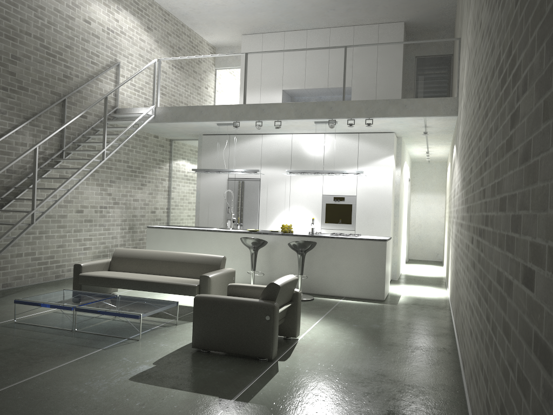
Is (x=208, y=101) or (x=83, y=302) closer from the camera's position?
(x=83, y=302)

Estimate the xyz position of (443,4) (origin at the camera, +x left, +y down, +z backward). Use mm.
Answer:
(-3644, -4435, -10475)

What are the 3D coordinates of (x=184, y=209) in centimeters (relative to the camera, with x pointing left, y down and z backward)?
(223, 5, -1158)

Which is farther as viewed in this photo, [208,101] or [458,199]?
[208,101]

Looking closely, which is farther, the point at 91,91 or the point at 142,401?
the point at 91,91

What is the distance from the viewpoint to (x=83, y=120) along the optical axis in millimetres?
8841

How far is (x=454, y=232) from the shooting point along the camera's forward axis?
7.11m

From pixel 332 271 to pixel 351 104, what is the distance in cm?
286

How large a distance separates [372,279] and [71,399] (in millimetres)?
5204

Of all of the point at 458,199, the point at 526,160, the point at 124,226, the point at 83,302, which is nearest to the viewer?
the point at 526,160

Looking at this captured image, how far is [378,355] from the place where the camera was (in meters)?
4.69

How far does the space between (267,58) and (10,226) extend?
7.68 metres

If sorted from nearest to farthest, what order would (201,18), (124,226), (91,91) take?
1. (91,91)
2. (124,226)
3. (201,18)

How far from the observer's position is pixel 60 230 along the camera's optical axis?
27.5 ft

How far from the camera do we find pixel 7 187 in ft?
24.0

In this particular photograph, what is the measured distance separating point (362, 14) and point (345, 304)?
7.21m

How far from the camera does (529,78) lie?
66.7 inches

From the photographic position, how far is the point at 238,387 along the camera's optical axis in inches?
147

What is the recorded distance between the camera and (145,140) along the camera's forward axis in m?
10.7

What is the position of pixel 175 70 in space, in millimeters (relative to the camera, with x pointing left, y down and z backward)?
(2491, -3386, -11846)

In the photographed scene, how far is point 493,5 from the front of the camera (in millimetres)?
2957

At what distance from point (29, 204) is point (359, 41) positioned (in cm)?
832

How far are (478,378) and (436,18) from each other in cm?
1021
